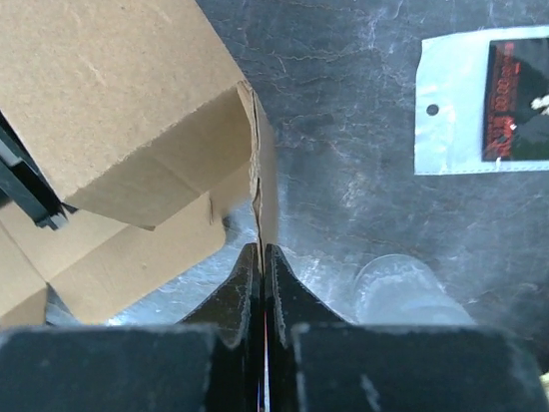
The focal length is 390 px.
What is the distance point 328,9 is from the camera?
27.0 cm

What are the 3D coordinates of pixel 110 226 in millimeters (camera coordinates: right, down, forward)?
(-136, 17, 320)

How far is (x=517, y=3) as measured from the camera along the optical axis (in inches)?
10.07

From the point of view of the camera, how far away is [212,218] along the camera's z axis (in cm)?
30.8

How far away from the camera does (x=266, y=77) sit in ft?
0.93

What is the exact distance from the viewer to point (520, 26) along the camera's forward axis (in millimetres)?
259

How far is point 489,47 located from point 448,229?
0.13 metres

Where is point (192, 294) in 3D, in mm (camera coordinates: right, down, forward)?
(-69, 75, 327)

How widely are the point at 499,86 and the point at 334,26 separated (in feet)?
0.39

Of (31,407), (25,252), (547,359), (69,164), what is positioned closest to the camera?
(31,407)

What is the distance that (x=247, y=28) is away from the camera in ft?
0.91

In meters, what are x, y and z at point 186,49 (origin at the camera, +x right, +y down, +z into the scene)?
(-0.029, -0.052, 0.127)

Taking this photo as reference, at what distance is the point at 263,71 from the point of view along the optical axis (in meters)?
0.28

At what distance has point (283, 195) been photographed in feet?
0.99

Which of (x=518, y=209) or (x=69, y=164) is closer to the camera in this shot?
(x=69, y=164)

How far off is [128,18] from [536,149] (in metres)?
0.27

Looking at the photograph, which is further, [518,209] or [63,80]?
[518,209]

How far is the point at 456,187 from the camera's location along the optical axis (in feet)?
0.93

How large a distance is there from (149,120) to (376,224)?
8.36 inches

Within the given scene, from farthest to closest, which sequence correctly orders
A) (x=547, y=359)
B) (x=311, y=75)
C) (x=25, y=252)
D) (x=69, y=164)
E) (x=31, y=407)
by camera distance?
(x=25, y=252)
(x=547, y=359)
(x=311, y=75)
(x=69, y=164)
(x=31, y=407)

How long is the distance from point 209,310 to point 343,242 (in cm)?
22.8

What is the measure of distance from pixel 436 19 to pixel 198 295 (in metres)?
0.27

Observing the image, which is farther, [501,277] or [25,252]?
[25,252]
